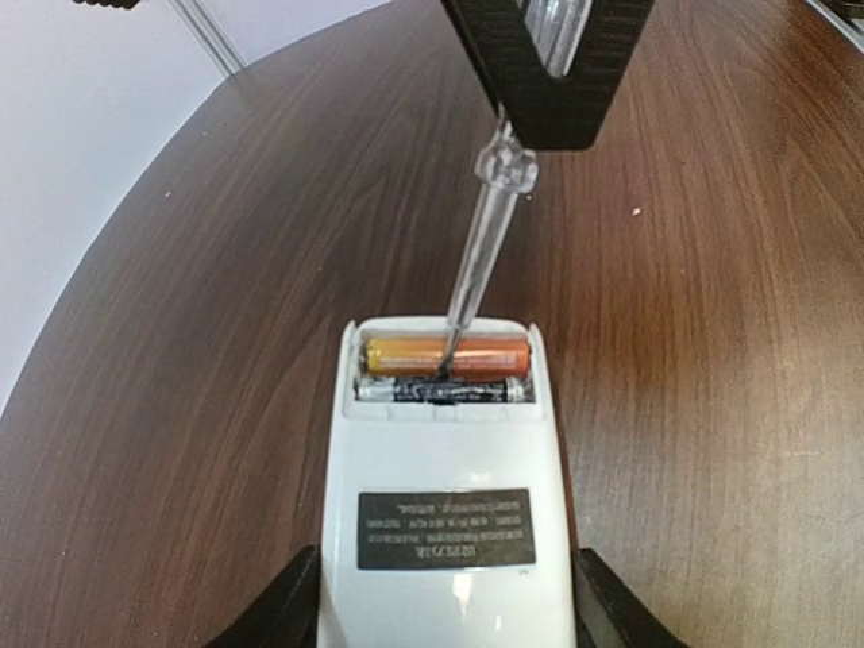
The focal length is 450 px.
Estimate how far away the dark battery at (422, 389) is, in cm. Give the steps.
Physical size: about 4.2 cm
Edge pixels: (358, 389), (525, 391)
Size in pixels = sqrt((525 - 358)^2 + (391 - 389)^2) = 167 px
Depth = focal length * physical size / size in pixels = 450 * 4.2 / 167 = 11.3 cm
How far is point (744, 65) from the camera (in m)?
0.169
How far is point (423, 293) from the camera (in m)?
0.162
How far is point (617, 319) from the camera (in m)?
0.128
